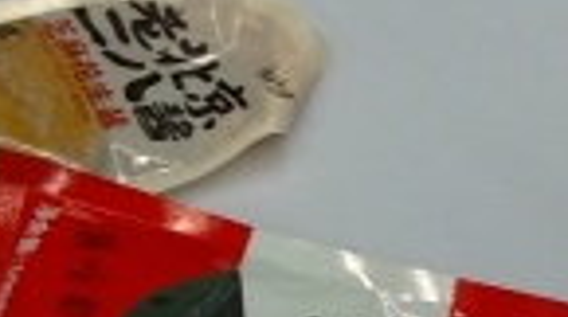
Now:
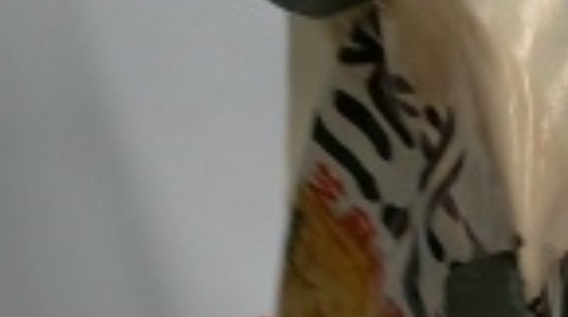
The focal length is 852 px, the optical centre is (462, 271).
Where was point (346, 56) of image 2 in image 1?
moved
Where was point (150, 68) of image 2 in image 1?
out of view
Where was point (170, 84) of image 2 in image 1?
out of view
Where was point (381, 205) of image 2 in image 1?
moved
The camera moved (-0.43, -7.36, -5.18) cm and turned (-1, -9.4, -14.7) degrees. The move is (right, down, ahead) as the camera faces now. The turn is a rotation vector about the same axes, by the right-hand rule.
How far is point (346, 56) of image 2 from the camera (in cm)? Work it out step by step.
Same point in image 1: it moved, so can't triangulate
Depth by eye: about 11.2 cm
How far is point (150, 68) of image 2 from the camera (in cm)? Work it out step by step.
Same point in image 1: out of view, so can't triangulate
Depth by eye: about 36.0 cm
